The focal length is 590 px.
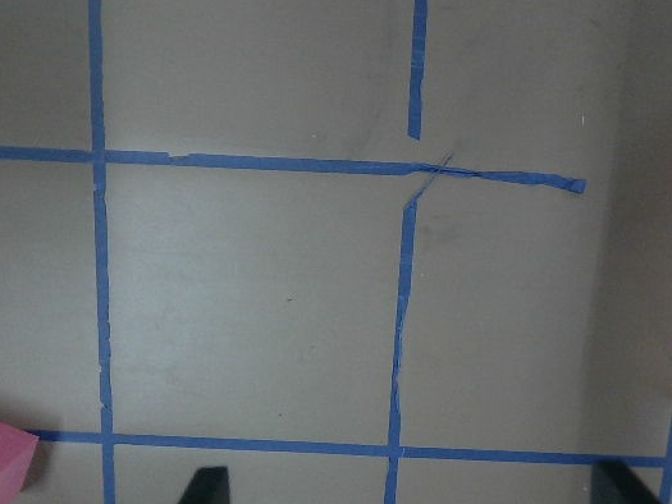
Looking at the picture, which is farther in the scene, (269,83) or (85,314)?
(85,314)

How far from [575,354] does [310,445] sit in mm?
234

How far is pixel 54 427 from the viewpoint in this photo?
1.676 feet

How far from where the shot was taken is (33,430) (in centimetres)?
51.2

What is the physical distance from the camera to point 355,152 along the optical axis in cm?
46.0

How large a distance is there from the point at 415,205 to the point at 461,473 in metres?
0.234

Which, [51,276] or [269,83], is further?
[51,276]

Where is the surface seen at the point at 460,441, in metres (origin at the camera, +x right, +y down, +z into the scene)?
(0.105, 0.161, 0.496)

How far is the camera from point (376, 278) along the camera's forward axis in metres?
0.476

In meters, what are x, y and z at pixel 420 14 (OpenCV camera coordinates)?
(0.063, -0.176, 0.441)

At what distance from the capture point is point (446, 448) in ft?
1.631

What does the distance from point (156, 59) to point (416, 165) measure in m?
0.212

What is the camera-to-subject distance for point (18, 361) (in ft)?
1.648

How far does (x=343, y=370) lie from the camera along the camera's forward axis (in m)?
0.490

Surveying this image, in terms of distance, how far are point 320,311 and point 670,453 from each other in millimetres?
321

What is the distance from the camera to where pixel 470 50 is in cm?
44.4

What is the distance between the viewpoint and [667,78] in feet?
1.444

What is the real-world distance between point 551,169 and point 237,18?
26.3 centimetres

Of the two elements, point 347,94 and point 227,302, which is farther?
point 227,302

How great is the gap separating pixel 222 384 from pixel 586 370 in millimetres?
302

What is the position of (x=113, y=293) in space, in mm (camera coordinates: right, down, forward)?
(-180, 34, 488)
